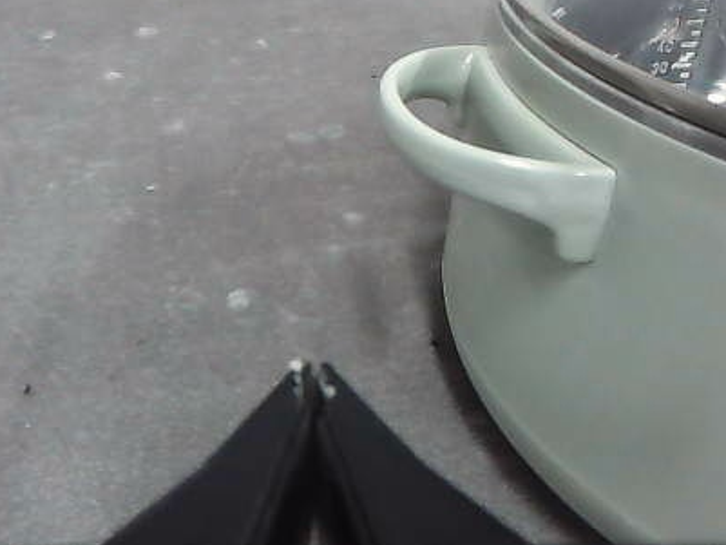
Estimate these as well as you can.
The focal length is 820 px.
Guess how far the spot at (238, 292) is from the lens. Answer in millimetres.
329 mm.

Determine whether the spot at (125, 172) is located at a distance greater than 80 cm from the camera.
No.

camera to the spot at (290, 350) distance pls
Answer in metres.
0.304 m.

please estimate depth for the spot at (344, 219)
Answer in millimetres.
371 mm.

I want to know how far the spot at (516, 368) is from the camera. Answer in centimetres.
22.8 cm.

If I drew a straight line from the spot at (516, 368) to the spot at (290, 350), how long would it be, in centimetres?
10.2 cm.

